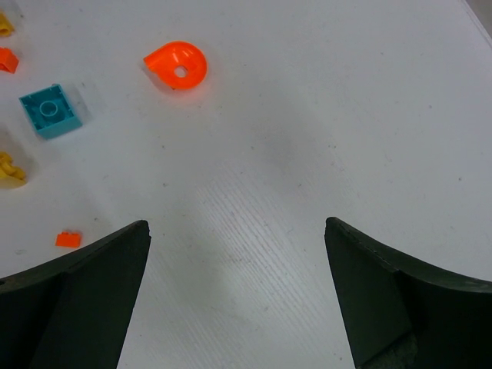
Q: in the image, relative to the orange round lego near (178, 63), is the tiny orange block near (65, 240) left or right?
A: Left
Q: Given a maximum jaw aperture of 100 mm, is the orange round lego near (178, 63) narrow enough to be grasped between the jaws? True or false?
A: True
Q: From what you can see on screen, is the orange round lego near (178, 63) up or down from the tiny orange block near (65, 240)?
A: Up
